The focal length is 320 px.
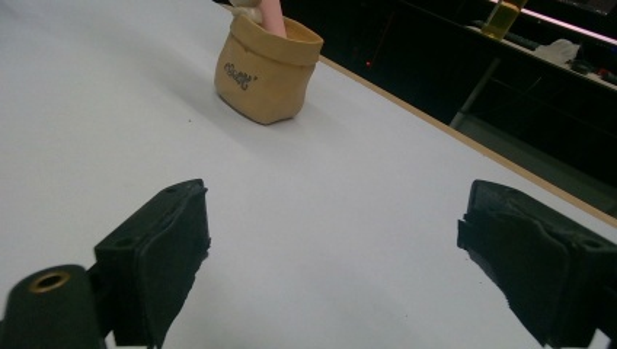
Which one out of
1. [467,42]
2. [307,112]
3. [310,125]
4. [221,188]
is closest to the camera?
[221,188]

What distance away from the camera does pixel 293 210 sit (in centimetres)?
20.4

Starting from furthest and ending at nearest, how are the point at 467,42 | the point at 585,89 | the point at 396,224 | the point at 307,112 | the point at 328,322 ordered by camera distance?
1. the point at 467,42
2. the point at 585,89
3. the point at 307,112
4. the point at 396,224
5. the point at 328,322

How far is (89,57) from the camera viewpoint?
0.28 meters

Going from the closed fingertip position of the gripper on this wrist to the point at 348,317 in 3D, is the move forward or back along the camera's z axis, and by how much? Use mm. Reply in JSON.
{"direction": "forward", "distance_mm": 42}

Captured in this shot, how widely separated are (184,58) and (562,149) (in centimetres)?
170.9

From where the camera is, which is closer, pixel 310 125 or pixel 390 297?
pixel 390 297

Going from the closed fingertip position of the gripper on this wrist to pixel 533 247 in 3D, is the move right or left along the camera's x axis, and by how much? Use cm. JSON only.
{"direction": "right", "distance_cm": 4.0}

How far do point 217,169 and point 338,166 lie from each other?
10.0 centimetres

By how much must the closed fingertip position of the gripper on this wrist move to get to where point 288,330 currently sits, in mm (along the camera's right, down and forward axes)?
(-17, 63, 27)

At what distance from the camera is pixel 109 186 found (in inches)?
6.81

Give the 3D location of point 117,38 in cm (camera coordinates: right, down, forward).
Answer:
(-20.0, -14.2, 32.9)

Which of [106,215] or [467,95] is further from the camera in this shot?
[467,95]

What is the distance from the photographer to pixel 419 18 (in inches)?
42.77

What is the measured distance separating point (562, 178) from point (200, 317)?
1.77 m

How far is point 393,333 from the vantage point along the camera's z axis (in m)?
0.15

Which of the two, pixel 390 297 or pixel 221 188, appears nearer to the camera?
pixel 390 297

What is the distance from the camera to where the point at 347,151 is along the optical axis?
0.29 meters

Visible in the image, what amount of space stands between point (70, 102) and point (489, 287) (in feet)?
1.02

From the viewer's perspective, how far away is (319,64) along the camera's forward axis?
479 millimetres

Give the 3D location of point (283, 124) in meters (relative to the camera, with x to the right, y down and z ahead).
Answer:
(-0.023, -0.046, 0.293)

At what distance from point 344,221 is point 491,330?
10.2 cm

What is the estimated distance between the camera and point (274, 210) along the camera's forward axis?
198 mm

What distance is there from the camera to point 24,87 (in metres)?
0.22

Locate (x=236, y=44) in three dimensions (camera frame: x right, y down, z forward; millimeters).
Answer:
(-58, -106, 256)

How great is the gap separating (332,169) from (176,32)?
292 mm

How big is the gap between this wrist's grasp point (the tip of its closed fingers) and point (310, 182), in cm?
12.1
